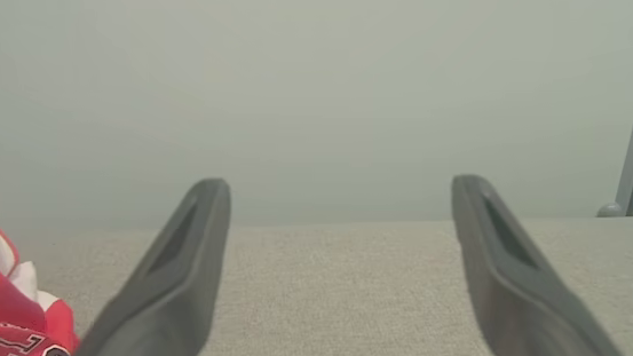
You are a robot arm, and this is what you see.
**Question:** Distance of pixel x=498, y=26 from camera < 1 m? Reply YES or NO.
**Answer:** YES

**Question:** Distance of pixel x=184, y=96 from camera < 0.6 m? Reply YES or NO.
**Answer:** NO

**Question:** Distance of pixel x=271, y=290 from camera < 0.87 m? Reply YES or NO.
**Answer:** YES

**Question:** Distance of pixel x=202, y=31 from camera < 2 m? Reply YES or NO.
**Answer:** YES

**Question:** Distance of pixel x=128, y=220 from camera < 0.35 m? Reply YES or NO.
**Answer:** NO

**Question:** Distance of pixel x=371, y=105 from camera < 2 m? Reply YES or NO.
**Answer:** YES

